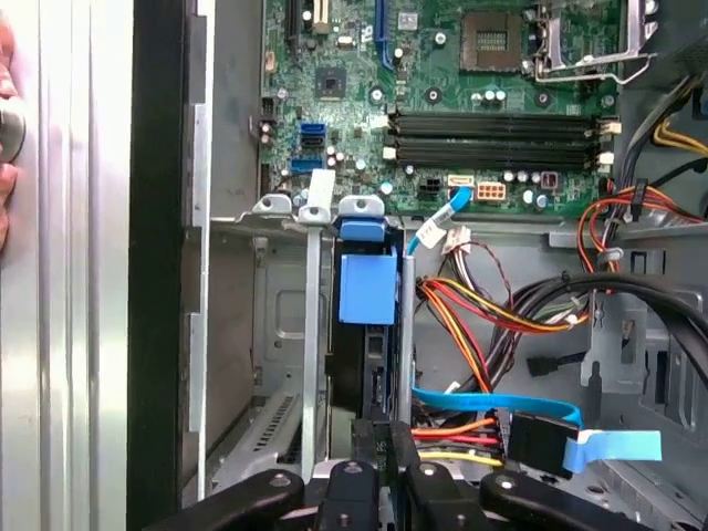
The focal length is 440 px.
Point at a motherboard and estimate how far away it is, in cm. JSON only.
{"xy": [416, 99], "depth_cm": 30.3}
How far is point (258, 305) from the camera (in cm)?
32.6
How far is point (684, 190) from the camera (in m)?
0.306
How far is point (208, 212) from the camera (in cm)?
16.1
